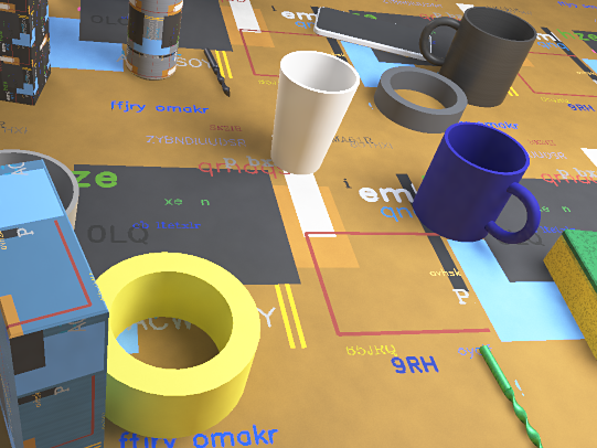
Question: Who is nearer to the camera, the box seen at x=41, y=332 or the phone seen at x=369, y=32? Answer in a sentence.
Answer: Of the box seen at x=41, y=332 and the phone seen at x=369, y=32, the camera is closer to the box.

Question: I need the actual distance from the phone seen at x=369, y=32 to the box seen at x=41, y=332, not the on-screen one. (in cm) Answer in a sentence.
Answer: The actual distance between the phone seen at x=369, y=32 and the box seen at x=41, y=332 is close to 71.3 cm.

Question: Which sits in front relative to the camera, pixel x=417, y=403 or pixel x=63, y=419? Answer in a sentence.
Answer: Looking at pixel x=417, y=403 and pixel x=63, y=419, the camera sits closer to pixel x=63, y=419.

Question: distance camera pixel x=148, y=256
(in cm) Answer in a sentence.
Answer: From the viewpoint of this photo, pixel x=148, y=256 is 42.1 cm away.

Question: Is pixel x=95, y=370 or is pixel x=356, y=327 the farther one from the camera? Answer in a sentence.
Answer: In terms of distance to the camera, between pixel x=95, y=370 and pixel x=356, y=327 the larger belongs to pixel x=356, y=327.

Question: distance camera pixel x=30, y=386
(in cm) Answer in a sentence.
Answer: Pixel x=30, y=386 has a depth from the camera of 23.1 cm.

